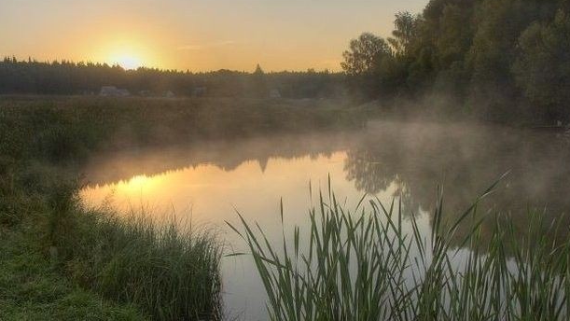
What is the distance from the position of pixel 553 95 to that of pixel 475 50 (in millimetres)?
12083

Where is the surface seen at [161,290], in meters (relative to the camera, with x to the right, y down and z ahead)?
(-1.74, 1.84, 7.35)

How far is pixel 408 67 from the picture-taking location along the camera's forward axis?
56.3 m

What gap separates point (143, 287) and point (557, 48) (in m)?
28.8

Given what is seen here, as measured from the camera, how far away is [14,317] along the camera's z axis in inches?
245

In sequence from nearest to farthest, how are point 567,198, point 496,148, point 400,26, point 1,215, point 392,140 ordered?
point 1,215 → point 567,198 → point 496,148 → point 392,140 → point 400,26

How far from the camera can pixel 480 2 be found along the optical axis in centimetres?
4892

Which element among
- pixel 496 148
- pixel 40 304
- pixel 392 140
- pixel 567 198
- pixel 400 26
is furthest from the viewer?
pixel 400 26

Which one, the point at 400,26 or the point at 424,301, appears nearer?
the point at 424,301

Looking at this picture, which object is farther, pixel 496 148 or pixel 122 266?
pixel 496 148

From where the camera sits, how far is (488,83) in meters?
39.3

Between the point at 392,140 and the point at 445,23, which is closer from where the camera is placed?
the point at 392,140

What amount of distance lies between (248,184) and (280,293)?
15026 millimetres

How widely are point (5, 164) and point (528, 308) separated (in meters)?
13.2

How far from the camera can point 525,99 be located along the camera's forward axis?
126 feet

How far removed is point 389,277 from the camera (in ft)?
15.4

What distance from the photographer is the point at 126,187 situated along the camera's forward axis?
1891cm

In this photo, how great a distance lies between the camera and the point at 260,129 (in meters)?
39.9

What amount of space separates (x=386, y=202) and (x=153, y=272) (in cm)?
969

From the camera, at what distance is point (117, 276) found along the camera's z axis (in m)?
7.42

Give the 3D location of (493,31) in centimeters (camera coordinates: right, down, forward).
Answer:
(1500, -931, 3752)

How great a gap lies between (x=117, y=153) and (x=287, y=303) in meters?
23.8

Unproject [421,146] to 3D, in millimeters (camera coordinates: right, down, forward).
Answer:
(8398, -832, 32017)
